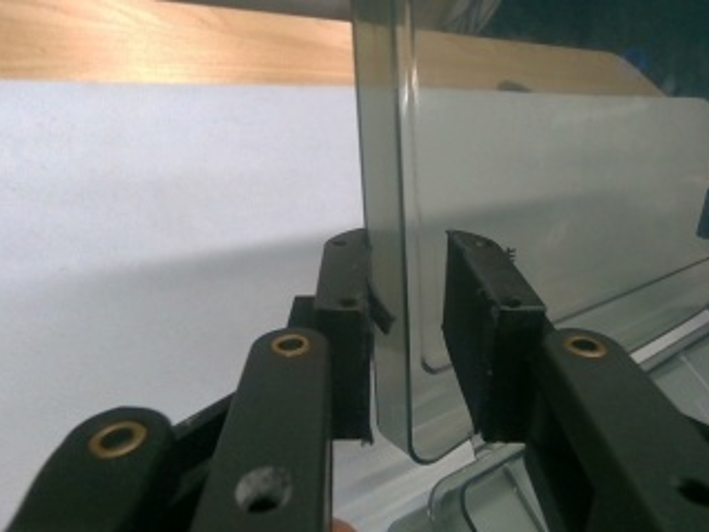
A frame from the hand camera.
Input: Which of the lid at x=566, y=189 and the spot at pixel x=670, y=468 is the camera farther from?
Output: lid at x=566, y=189
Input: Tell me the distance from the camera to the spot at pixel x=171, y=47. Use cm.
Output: 24.9
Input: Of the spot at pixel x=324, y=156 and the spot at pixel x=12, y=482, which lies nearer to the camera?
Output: spot at pixel x=12, y=482
